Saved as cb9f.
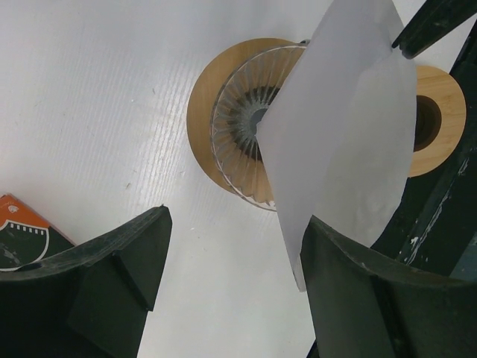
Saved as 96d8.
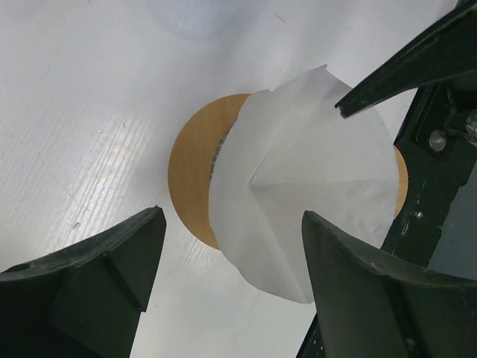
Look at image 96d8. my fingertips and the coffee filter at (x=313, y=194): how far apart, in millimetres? Estimated at 41mm.
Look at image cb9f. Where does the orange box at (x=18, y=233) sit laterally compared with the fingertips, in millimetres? 220mm to the left, more or less.
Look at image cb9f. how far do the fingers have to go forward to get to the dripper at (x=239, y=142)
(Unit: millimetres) About 78mm, forward only.
